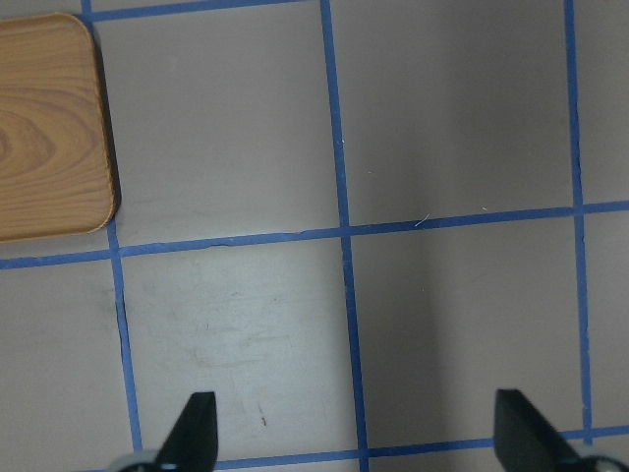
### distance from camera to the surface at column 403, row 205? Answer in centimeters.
Approx. 47.3 cm.

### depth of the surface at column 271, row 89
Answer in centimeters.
Approx. 46.6 cm.

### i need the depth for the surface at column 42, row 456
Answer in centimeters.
Approx. 49.4 cm.

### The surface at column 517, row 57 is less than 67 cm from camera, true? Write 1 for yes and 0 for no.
1

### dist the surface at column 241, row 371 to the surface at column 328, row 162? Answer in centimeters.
Approx. 23.9 cm.

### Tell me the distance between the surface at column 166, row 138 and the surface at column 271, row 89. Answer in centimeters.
Approx. 11.9 cm.

